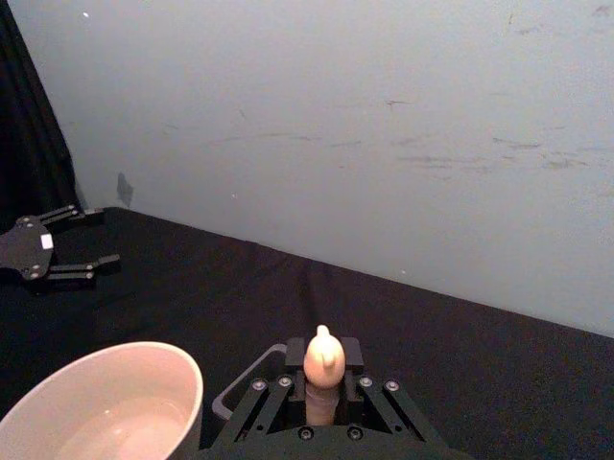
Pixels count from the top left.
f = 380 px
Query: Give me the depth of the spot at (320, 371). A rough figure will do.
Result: 14 centimetres
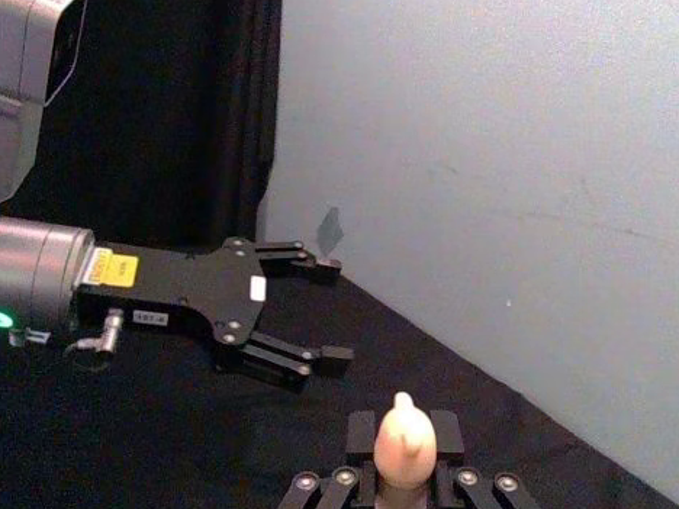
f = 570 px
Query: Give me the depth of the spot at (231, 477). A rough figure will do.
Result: 38 centimetres
